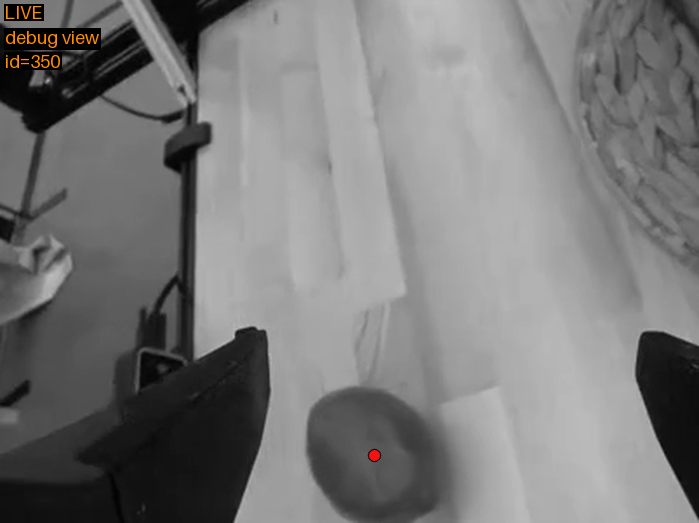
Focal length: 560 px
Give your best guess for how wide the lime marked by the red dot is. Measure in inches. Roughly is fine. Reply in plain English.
About 3 in across.
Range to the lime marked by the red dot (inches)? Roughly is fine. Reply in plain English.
Close to 11 in.
